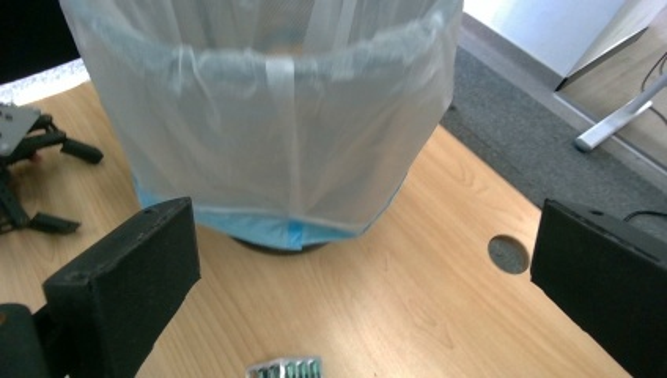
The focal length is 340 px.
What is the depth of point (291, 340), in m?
0.333
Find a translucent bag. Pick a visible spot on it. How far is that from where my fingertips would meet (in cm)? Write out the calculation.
Where the fingertips would meet: pixel (359, 208), depth ~ 11.2 cm
Translucent bag: pixel (274, 118), depth ~ 15.3 cm
Ahead = object depth - fingertip depth = 15.3 - 11.2 = 4.1 cm
Right of the fingertips ~ -3.5 cm
Down from the fingertips ~ -3.8 cm
Straight-line distance = sqrt(ahead**2 + right**2 + down**2) = sqrt(4.1**2 + (-3.5)**2 + (-3.8)**2) = 6.6 cm
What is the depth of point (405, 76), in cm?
15.4
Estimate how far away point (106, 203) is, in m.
0.400
